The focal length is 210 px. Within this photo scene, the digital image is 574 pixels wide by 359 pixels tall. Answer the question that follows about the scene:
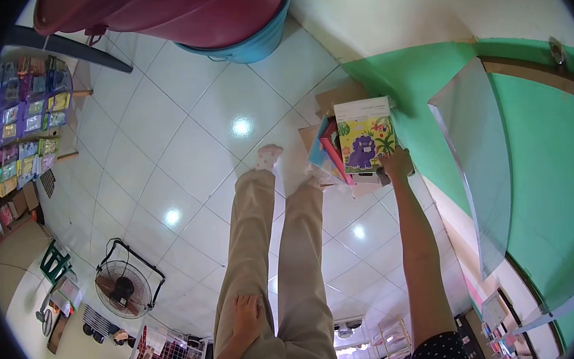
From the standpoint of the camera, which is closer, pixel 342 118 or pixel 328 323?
pixel 328 323

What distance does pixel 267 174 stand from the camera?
2.731ft

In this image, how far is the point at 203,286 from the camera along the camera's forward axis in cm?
123.6

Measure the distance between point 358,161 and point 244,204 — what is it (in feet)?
1.366

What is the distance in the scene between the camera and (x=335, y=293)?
129.7 cm

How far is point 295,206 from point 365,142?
16.02 inches

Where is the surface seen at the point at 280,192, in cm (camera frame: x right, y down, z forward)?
(-2.9, 5.6, 90.6)

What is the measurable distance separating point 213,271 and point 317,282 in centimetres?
88.5

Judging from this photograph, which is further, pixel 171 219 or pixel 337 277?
pixel 337 277

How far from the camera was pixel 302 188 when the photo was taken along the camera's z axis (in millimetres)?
883

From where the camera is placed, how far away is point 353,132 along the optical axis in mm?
555

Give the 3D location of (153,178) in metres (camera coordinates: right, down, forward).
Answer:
(-0.663, -0.007, 0.881)

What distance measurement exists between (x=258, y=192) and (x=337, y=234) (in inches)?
20.89

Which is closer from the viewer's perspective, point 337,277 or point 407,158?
point 407,158

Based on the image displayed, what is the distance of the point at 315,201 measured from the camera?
0.865 meters

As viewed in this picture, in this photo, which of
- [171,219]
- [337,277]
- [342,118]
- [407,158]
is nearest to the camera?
[407,158]

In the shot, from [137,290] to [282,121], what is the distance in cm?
150.5

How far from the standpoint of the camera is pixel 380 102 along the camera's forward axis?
0.484 meters

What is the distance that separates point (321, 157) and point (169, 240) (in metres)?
0.999

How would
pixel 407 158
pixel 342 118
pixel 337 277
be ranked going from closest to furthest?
pixel 407 158, pixel 342 118, pixel 337 277

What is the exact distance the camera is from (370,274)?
122.8 centimetres

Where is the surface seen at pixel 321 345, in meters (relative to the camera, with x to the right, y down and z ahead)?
(0.076, 0.391, 0.372)

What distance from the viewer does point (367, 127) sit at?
1.734 ft
